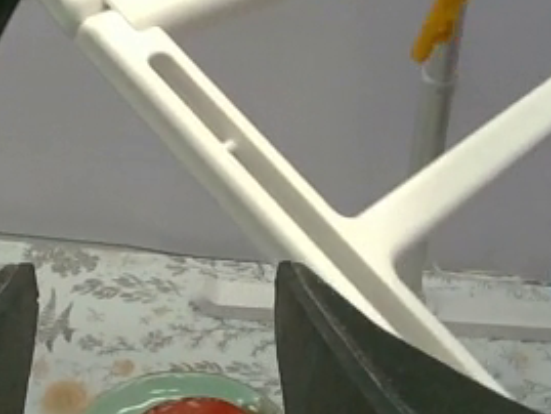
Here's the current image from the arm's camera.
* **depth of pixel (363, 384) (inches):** 3.6
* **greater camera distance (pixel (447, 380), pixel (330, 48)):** pixel (330, 48)
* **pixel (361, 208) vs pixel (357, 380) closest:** pixel (357, 380)
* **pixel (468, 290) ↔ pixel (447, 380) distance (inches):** 27.4
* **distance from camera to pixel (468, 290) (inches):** 30.3
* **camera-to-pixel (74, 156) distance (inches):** 30.2
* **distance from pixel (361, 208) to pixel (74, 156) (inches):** 11.0
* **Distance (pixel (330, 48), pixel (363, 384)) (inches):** 23.5
